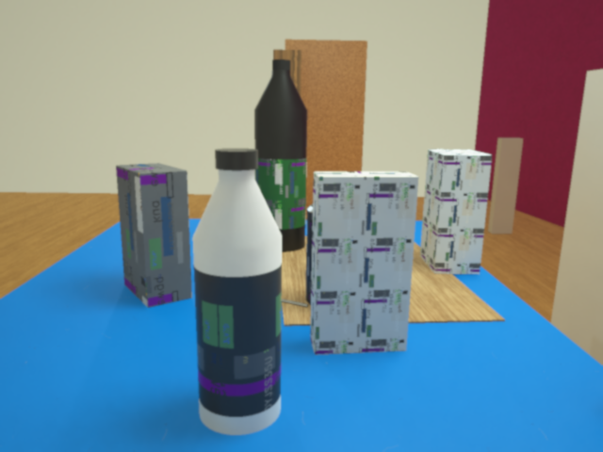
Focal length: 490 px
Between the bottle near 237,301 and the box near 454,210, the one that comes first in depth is the bottle.
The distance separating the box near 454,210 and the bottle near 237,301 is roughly 0.45 m.
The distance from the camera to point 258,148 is 0.79 m.
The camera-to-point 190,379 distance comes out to 0.43 m.
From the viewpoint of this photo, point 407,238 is 0.46 m away.
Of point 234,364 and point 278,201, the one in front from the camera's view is point 234,364.
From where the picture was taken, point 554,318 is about 1.14 m away.
